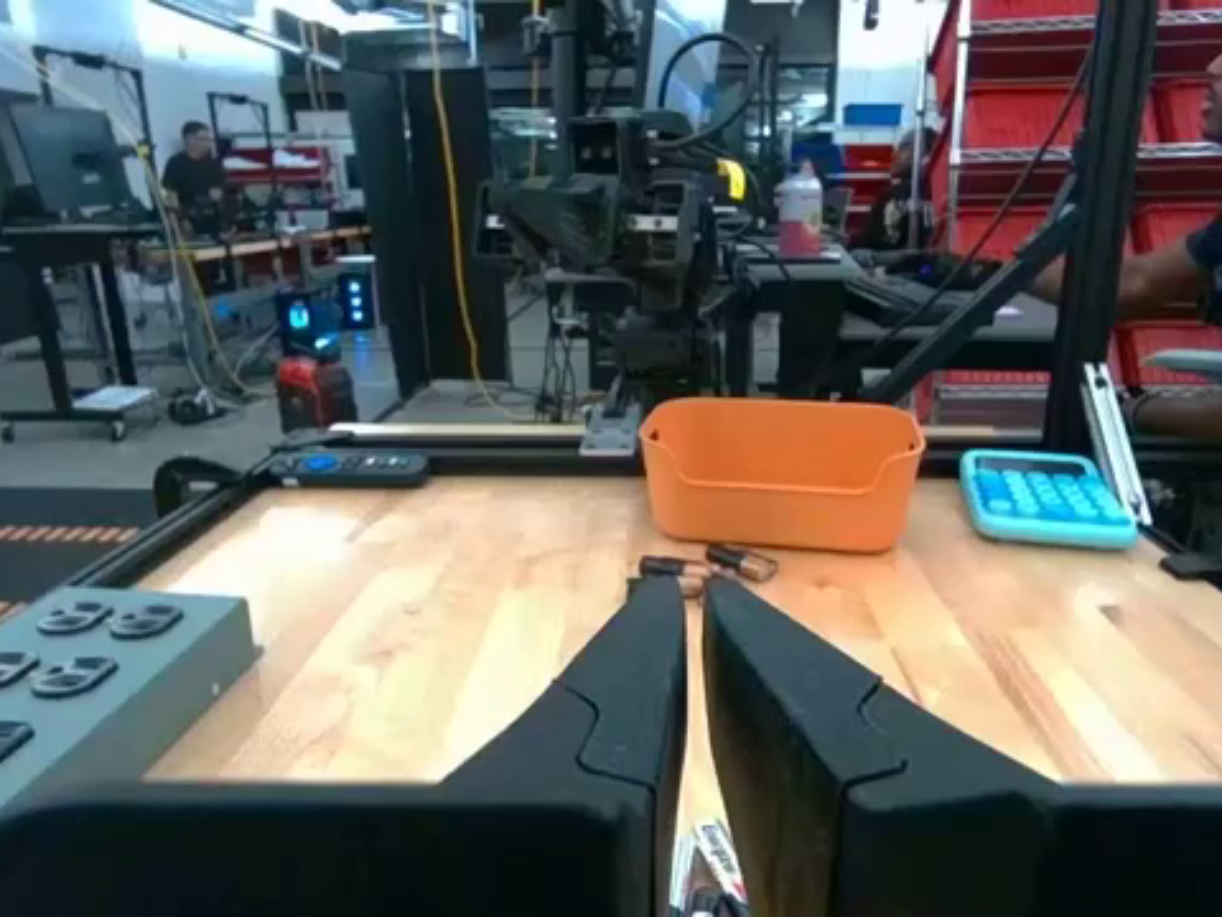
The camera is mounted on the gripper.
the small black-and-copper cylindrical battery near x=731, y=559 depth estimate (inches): 22.8
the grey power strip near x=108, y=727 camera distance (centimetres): 34.8
